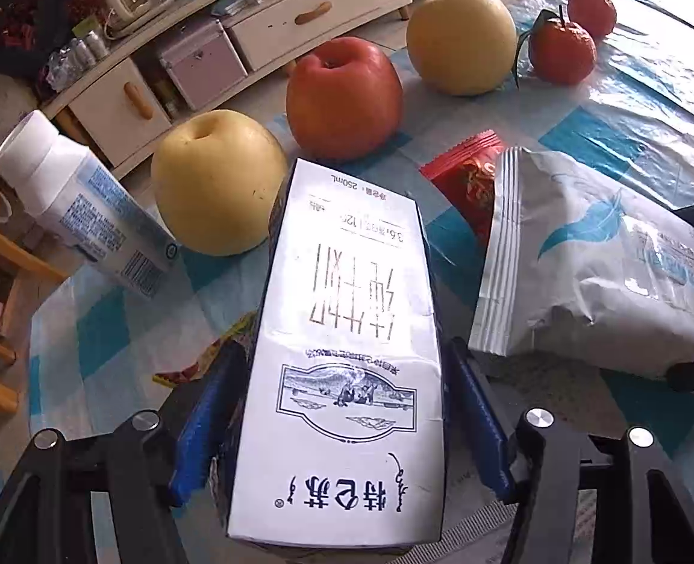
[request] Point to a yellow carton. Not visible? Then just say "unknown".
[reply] unknown
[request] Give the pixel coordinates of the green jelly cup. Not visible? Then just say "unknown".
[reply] unknown
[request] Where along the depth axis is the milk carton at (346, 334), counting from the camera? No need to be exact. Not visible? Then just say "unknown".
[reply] 0.10 m
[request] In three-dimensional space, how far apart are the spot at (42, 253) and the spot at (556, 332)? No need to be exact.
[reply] 1.67 m
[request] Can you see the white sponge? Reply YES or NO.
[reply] NO
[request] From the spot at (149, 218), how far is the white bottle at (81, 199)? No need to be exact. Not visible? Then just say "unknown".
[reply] 0.05 m
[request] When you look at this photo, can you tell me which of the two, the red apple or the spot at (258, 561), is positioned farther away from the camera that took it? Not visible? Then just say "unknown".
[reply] the red apple
